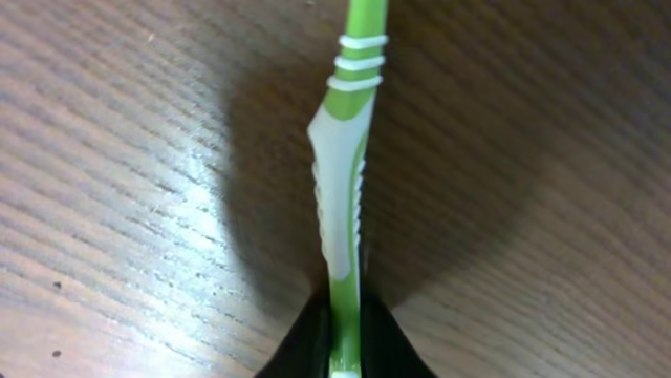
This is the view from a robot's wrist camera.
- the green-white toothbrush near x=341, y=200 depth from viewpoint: 7.6 cm.
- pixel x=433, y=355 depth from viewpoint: 10.3 cm.
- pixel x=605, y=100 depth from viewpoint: 7.1 cm.
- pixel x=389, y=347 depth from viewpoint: 6.4 cm.
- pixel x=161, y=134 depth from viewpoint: 7.3 cm.
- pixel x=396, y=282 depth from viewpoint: 9.1 cm.
